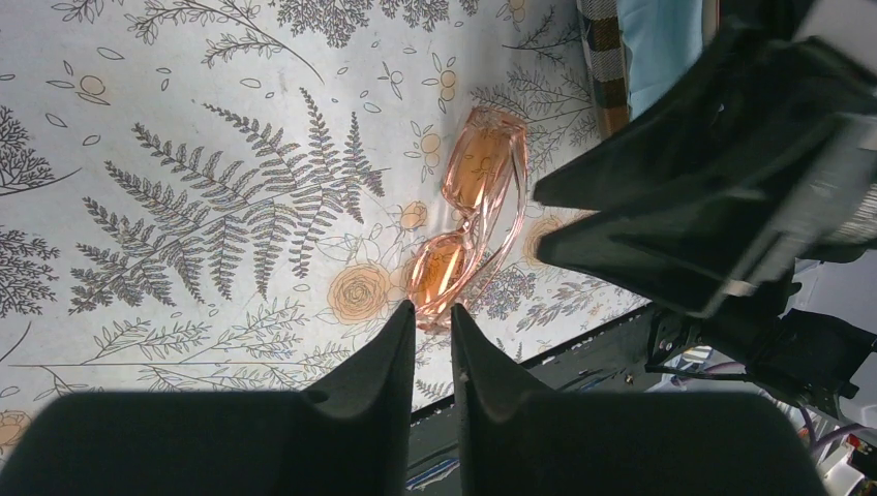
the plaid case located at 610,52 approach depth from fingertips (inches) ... 7.1
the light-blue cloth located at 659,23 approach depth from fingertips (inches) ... 8.5
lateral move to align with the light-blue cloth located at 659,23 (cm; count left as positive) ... -14.4
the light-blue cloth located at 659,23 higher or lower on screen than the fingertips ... higher
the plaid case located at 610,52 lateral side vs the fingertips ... right
